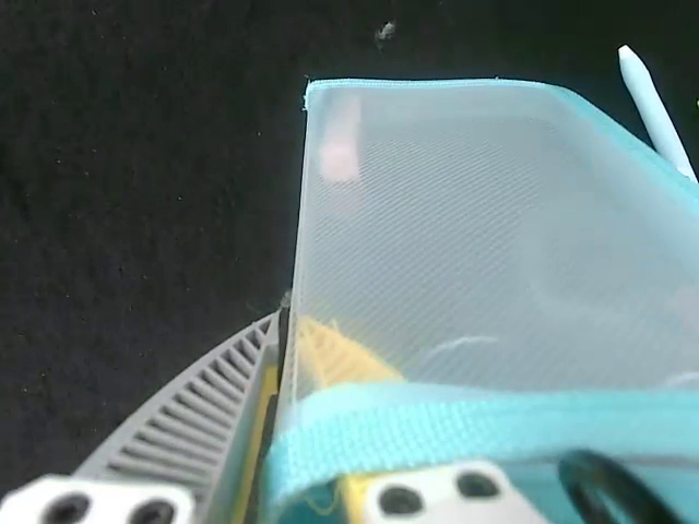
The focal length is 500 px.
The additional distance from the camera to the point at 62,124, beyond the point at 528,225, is 7.3 centimetres.
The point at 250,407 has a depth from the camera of 9.7 centimetres.
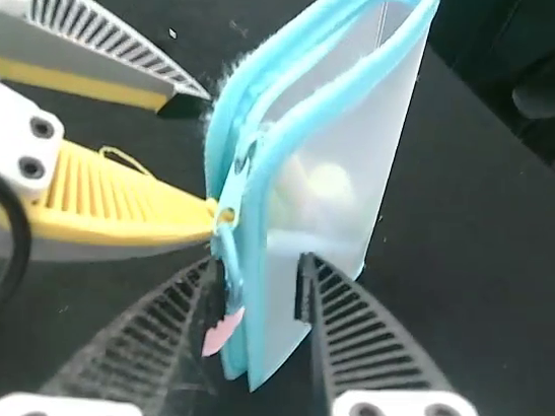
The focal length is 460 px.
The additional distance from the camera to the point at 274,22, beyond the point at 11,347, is 17.9 centimetres.
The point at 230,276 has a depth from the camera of 14.0 centimetres.
